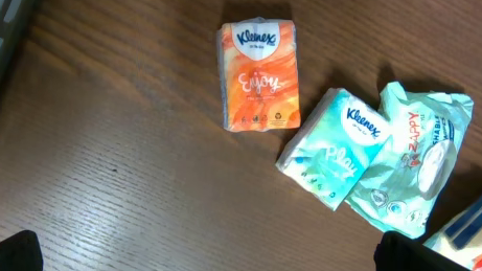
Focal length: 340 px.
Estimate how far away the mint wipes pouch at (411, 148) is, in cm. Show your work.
Physical size ≈ 10.8 cm
Edges: (385, 230), (430, 93)
Apparent size = √((430 − 385)² + (230 − 93)²) = 144 px
Distance from the camera = focal length × physical size / apparent size = 340 × 10.8 / 144 = 25.5 cm
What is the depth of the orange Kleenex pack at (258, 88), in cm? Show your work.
Physical size ≈ 7.5 cm
Edges: (255, 19), (261, 130)
Apparent size = √((261 − 255)² + (130 − 19)²) = 111 px
Distance from the camera = focal length × physical size / apparent size = 340 × 7.5 / 111 = 23.0 cm
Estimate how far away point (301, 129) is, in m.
0.257
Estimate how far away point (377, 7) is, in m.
0.262
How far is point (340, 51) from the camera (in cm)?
26.3
